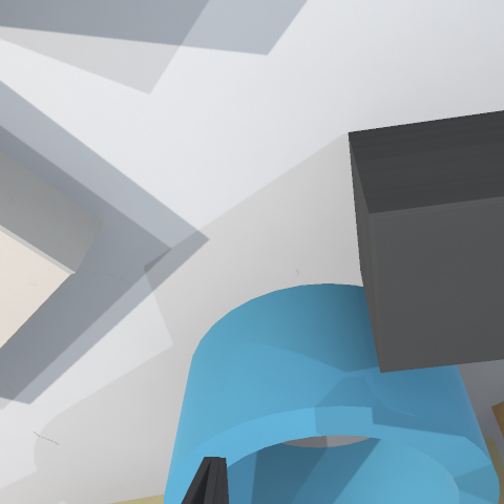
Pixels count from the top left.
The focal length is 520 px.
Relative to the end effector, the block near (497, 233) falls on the right.
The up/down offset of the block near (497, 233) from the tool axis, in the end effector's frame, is 1.6 in up.
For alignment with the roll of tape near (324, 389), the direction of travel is left.
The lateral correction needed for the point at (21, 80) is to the left.
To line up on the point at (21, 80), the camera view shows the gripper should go up.
